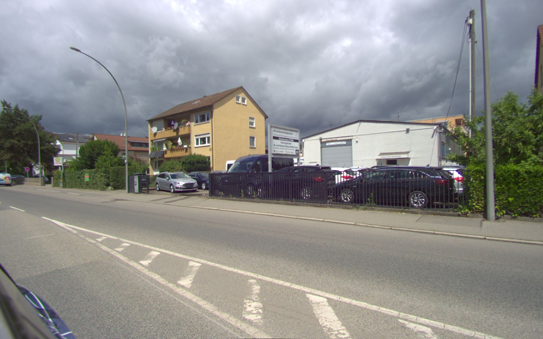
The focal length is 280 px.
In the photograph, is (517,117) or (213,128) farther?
(213,128)

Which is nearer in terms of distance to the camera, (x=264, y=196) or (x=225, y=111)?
(x=264, y=196)

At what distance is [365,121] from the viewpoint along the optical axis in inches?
1221

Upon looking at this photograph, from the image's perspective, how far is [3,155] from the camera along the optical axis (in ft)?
140

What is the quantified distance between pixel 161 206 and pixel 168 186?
6983 mm

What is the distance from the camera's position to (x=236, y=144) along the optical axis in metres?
36.4

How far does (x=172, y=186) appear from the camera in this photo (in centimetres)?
2011

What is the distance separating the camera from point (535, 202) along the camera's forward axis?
741 centimetres

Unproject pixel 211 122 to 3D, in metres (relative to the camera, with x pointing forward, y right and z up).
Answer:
(33.77, -6.68, 5.38)

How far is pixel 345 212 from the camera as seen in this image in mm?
10009

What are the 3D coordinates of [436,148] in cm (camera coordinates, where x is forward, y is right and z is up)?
(2670, 1604, 188)

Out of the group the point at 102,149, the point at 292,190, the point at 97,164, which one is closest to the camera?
the point at 292,190

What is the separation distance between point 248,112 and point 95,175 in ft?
65.4

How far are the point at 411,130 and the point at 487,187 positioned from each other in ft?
72.3

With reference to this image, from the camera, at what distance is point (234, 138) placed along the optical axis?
36203mm

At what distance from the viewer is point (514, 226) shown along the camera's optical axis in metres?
6.96

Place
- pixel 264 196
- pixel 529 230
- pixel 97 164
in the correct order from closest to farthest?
1. pixel 529 230
2. pixel 264 196
3. pixel 97 164

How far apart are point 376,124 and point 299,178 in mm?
21535

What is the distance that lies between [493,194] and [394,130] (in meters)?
22.9

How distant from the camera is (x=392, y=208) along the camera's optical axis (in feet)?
31.5

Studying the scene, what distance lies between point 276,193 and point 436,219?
6415 millimetres

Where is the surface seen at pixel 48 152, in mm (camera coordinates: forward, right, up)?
(53434, -41445, 2895)

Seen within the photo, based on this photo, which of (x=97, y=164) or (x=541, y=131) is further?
(x=97, y=164)
